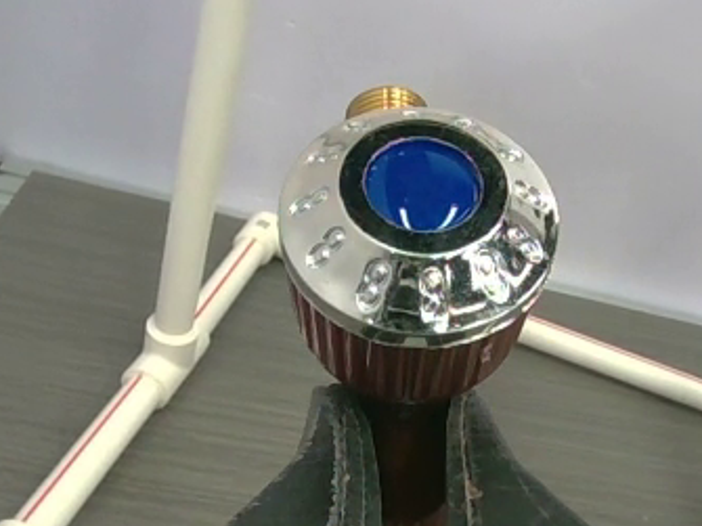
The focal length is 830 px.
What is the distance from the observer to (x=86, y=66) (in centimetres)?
72.4

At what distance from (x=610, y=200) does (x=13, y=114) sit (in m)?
0.543

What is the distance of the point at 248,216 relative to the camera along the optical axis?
789mm

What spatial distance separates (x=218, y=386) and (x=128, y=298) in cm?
10.8

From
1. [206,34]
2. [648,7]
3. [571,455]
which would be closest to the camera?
[206,34]

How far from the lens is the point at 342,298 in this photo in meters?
0.104

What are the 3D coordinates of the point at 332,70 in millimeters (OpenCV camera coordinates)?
(-14, -163, 714)

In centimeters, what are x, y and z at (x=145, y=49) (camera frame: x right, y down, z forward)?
(-16.9, -17.7, 71.4)

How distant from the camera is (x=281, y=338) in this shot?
0.642 metres

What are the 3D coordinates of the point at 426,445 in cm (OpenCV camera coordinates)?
(1.2, 2.9, 13.0)

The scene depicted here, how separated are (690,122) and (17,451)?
59.5 cm

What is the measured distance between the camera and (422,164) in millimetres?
110

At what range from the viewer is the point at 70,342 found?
0.587m

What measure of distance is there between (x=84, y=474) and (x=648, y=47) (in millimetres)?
543

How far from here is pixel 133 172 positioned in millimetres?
780

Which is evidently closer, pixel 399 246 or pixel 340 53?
pixel 399 246

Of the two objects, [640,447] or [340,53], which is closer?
[640,447]

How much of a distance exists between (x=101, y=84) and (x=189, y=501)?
392mm

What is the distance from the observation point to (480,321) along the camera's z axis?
104 millimetres

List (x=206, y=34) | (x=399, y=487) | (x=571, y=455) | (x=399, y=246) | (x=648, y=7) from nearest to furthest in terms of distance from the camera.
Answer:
(x=399, y=246) → (x=399, y=487) → (x=206, y=34) → (x=571, y=455) → (x=648, y=7)

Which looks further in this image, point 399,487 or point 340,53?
point 340,53

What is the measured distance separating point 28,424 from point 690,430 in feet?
1.656

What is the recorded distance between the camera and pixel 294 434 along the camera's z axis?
56.4 centimetres
